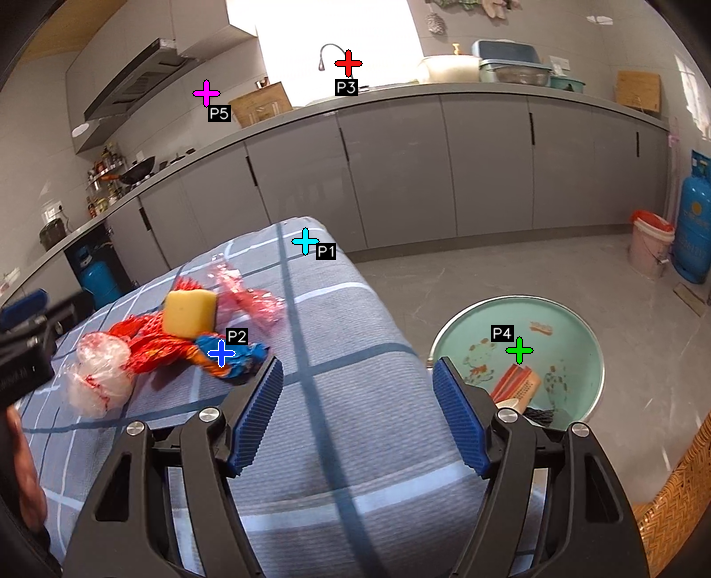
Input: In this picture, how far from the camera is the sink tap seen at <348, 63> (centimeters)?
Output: 110.0
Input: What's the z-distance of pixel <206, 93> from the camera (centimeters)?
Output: 128.8
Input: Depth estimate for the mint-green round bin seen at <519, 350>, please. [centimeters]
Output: 36.7
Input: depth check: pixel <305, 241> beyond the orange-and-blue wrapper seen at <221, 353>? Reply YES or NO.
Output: YES
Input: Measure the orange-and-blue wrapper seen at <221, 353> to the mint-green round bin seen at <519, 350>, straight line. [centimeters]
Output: 40.3
